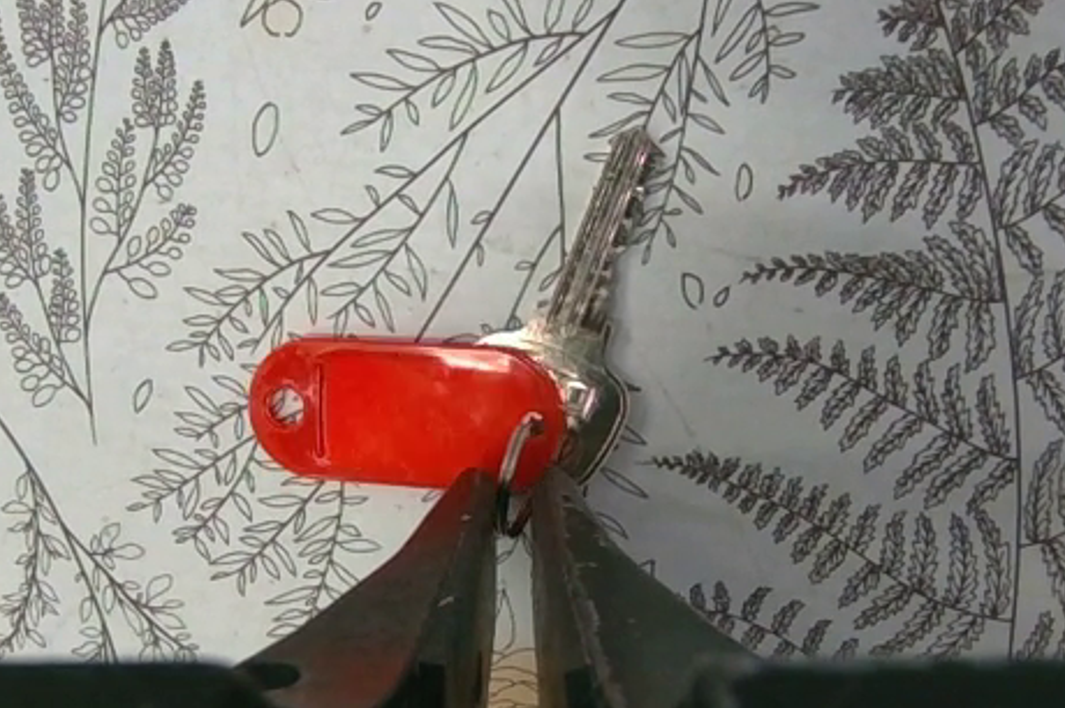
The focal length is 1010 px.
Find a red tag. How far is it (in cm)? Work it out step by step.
Position in the image: (373, 413)
Endpoints: (248, 406), (562, 421)
Size in pixels = √((562 − 248)² + (421 − 406)²) = 314 px
Physical size ≈ 4.9 cm
Depth = focal length × physical size / size in pixels = 1010 × 4.9 / 314 = 15.8 cm
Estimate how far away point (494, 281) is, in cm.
15.0
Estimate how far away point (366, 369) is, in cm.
14.8
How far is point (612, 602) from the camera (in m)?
0.09
